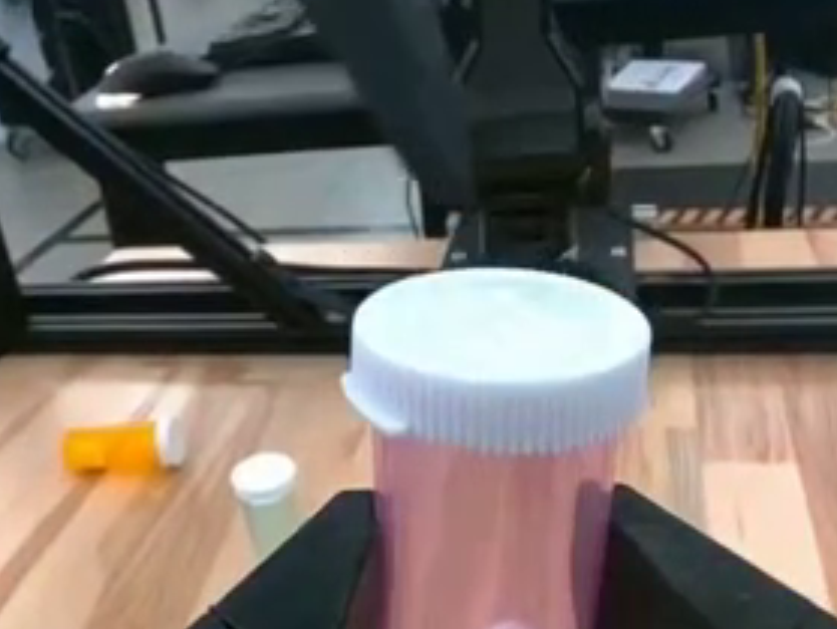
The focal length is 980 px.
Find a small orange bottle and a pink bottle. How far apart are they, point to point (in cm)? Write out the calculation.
Small orange bottle: pixel (140, 446), depth ≈ 51.8 cm
Pink bottle: pixel (495, 386), depth ≈ 7.9 cm
Offset across the image ≈ 14.5 cm
Depth offset = 51.8 − 7.9 = 43.9 cm
Distance = √(offset across the image² + depth offset²) = √(14.5² + 43.9²) = 46.2 cm
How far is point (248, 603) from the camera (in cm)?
7.5
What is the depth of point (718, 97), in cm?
370.9
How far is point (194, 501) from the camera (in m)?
0.50
